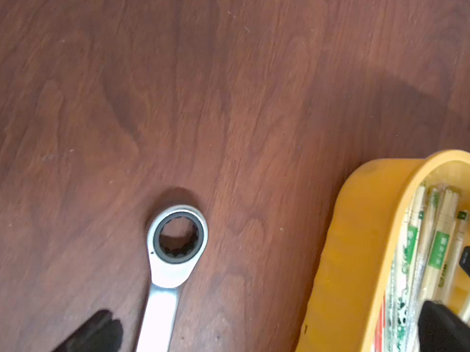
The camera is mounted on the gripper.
[INFO] gripper advance to level with the silver wrench seen at column 170, row 251: 6.2 cm
[INFO] the silver wrench seen at column 170, row 251 left/right of gripper: left
